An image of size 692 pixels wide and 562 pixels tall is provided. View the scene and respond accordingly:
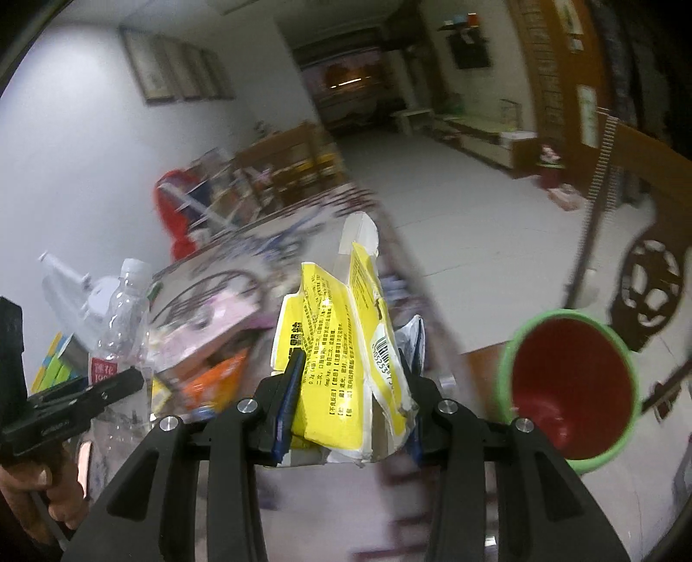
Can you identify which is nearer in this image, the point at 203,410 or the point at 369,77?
the point at 203,410

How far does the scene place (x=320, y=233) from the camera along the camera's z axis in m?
0.57

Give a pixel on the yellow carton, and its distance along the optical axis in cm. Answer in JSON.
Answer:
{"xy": [341, 337], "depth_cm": 11.2}

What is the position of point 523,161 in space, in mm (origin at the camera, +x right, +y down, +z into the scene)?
(1608, -1184, 1802)

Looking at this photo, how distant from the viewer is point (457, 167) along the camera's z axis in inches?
94.02

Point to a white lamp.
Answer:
(73, 294)

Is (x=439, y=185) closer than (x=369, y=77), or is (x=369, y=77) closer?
(x=439, y=185)

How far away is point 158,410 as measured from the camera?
0.853 ft

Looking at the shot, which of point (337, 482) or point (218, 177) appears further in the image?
point (218, 177)

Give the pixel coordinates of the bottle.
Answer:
(116, 320)

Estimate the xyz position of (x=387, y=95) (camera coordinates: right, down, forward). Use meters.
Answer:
(0.803, -3.795, 4.090)

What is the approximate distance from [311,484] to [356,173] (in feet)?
10.86

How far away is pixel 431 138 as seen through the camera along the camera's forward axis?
137.40 inches

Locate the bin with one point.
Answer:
(567,388)

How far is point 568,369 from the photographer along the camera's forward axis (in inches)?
13.61

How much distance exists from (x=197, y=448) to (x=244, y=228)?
79.9 cm

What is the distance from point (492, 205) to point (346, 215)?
1664 millimetres

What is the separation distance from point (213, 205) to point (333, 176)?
1079 millimetres

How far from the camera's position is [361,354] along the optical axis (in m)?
0.10

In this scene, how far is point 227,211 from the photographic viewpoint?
1317 mm

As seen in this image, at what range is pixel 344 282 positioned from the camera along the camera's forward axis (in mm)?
142

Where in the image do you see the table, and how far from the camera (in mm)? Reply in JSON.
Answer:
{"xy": [207, 285], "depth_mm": 585}
